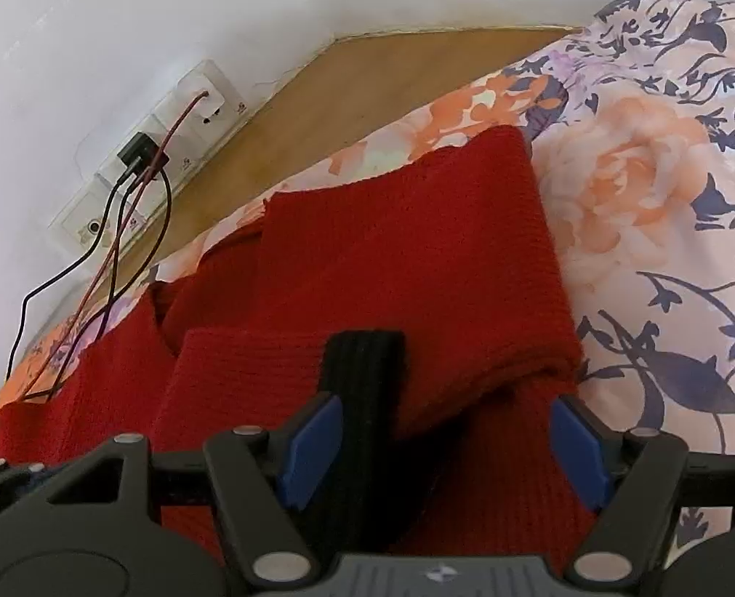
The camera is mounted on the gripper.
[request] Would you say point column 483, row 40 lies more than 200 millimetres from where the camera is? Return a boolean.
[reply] True
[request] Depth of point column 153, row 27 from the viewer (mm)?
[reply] I'd say 542 millimetres.
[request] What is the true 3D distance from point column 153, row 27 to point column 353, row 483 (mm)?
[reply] Somewhere around 568 millimetres.
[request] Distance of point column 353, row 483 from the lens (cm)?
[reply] Close to 19.5 centimetres.
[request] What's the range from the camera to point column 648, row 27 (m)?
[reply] Around 0.271 metres.
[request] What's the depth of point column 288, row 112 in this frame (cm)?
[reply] The camera is 57.9 centimetres from point column 288, row 112.
